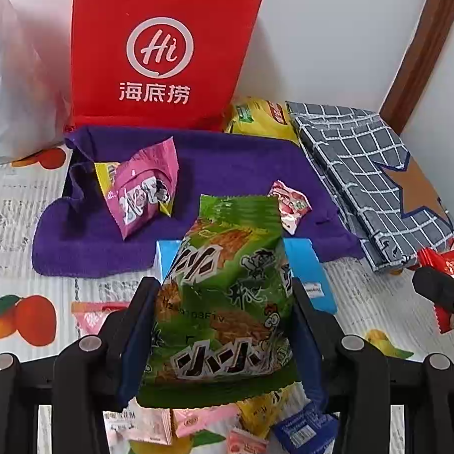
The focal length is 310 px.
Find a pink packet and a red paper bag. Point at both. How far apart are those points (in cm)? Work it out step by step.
Pink packet: pixel (141, 194), depth: about 31.0 cm
Red paper bag: pixel (166, 45), depth: about 34.0 cm
Gap in the image plane: about 18.9 cm
Depth gap = 34.0 - 31.0 = 3.0 cm
Distance = sqrt(gap in the image plane^2 + depth gap^2) = sqrt(18.9^2 + 3.0^2) = 19.1 cm
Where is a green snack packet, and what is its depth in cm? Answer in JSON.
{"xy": [226, 299], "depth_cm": 9.1}
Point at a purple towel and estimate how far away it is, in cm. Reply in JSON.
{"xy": [226, 170], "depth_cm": 44.2}
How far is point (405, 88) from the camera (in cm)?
59.7
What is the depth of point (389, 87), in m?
0.635
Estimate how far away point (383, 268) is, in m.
0.358
